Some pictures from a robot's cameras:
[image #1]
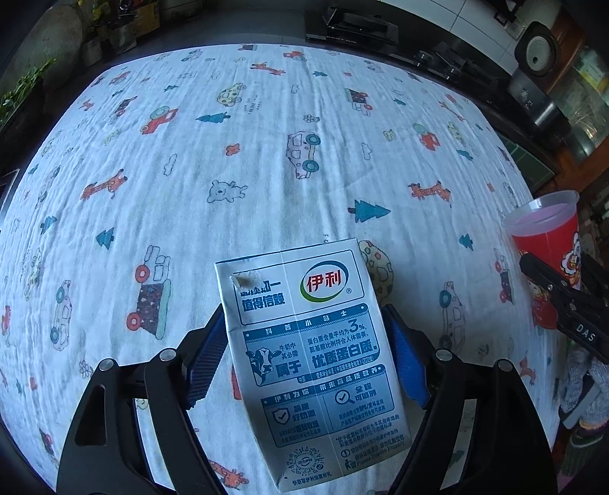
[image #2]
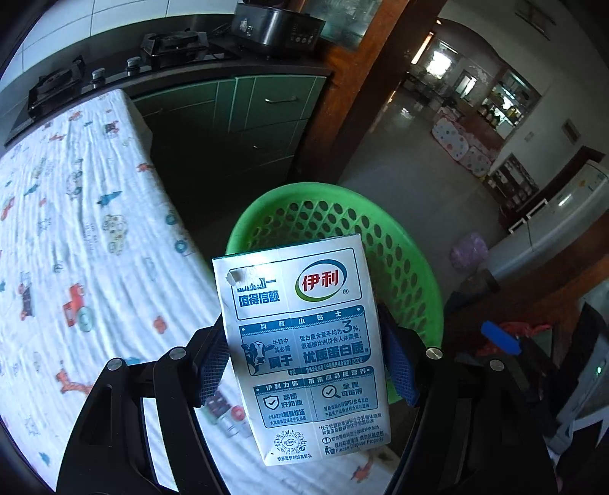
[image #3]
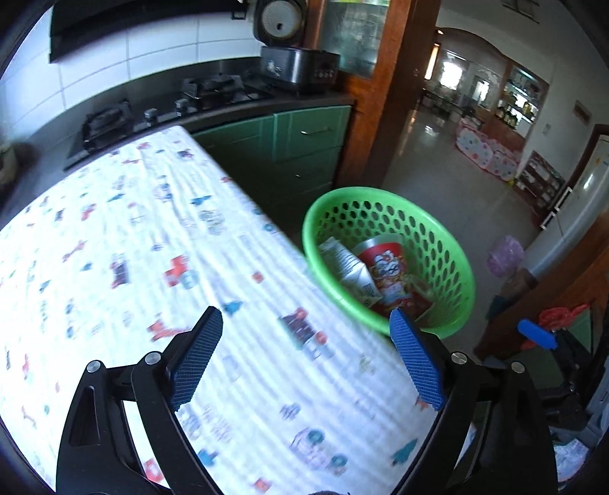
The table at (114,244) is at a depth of 23.4 centimetres.
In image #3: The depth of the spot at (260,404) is 15.9 centimetres.
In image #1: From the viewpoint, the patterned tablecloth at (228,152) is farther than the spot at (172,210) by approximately 2.6 centimetres.
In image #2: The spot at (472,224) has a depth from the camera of 203.7 centimetres.
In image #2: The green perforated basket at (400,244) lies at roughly 33.0 centimetres from the camera.
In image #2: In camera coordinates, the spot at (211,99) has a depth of 53.9 centimetres.
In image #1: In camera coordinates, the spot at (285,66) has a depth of 24.3 centimetres.
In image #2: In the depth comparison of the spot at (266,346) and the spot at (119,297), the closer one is the spot at (266,346).
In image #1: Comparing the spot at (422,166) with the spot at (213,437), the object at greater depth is the spot at (422,166).
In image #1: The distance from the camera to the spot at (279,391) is 8.3 centimetres.
